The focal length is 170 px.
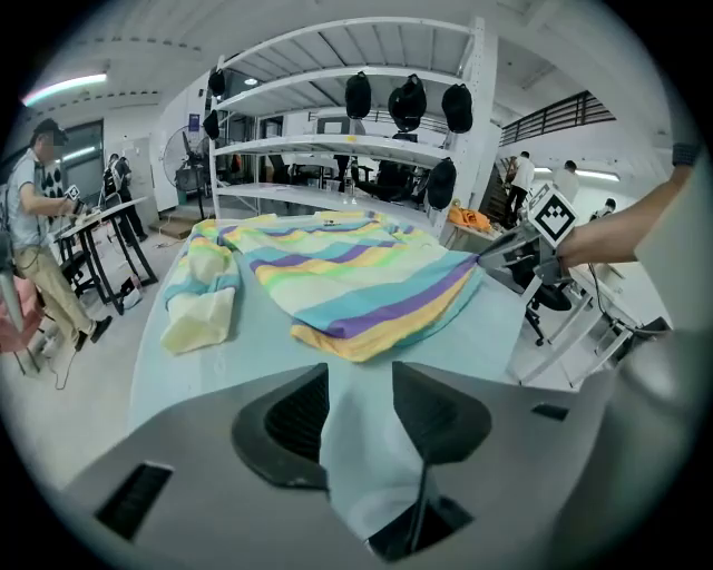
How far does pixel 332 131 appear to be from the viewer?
0.889 m

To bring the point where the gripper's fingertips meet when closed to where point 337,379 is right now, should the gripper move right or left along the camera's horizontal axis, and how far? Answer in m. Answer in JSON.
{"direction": "left", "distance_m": 0.026}

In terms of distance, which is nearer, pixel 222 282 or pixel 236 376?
pixel 236 376

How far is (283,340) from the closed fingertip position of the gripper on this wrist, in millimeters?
94

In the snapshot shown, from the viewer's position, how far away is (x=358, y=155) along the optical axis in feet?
4.142

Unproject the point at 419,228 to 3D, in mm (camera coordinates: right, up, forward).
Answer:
(365, 328, 938)

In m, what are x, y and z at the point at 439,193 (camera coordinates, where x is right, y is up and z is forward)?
(0.410, 0.457, 0.736)

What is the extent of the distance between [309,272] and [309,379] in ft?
0.567

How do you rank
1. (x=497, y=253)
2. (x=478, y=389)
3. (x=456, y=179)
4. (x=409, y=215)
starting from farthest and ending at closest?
(x=409, y=215)
(x=456, y=179)
(x=497, y=253)
(x=478, y=389)

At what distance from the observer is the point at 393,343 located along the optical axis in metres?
0.159

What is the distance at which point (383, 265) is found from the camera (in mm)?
293

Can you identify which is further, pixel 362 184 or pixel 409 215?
pixel 362 184

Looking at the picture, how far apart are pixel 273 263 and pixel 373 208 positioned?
0.940 metres

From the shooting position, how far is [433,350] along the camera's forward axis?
0.561 feet

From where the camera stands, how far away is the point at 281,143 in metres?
0.848

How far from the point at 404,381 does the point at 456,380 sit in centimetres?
3.2

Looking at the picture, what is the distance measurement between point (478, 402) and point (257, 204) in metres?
2.420

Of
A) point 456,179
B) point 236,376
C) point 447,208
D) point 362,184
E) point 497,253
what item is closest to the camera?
point 236,376

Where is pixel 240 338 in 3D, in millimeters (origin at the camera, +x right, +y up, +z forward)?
(-119, -56, 145)

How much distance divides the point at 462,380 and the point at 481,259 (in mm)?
308

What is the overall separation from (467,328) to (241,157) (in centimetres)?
617.8

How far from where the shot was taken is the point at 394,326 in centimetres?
17.6

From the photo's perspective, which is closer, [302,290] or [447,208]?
[302,290]

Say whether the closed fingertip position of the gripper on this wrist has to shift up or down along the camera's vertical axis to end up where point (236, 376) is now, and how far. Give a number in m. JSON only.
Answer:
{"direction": "down", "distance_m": 0.026}

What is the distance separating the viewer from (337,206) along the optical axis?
1.011 meters

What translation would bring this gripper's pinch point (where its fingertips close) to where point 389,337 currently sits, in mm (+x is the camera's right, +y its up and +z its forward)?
(24, -1, 53)

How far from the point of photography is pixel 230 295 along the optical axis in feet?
0.558
